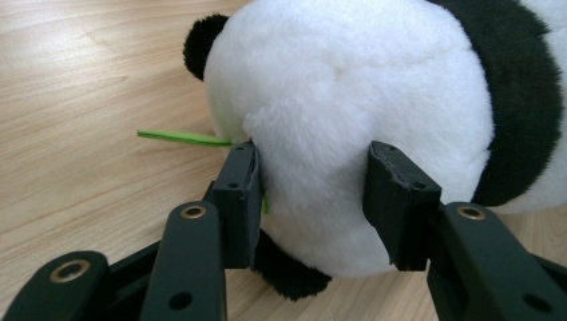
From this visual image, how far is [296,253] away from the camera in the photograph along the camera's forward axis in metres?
0.125

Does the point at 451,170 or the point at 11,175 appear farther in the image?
the point at 11,175

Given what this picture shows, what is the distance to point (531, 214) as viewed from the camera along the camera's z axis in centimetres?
23.5

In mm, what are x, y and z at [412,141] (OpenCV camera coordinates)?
(43, -7, 96)

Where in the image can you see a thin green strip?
(182, 138)

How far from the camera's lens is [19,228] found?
0.122m

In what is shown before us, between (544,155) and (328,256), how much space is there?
96 millimetres

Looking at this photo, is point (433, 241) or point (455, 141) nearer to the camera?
point (433, 241)

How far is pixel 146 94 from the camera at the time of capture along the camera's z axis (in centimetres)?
18.4

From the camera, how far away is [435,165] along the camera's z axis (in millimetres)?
96

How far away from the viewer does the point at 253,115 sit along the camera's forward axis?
0.099m

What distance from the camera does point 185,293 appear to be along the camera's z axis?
0.049 m

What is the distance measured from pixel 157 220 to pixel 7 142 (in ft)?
0.270

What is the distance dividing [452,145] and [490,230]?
49 mm

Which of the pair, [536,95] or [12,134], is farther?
[12,134]

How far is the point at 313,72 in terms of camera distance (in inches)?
4.21

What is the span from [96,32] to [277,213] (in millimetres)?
190

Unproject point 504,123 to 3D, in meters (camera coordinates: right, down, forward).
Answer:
(0.087, -0.015, 0.114)
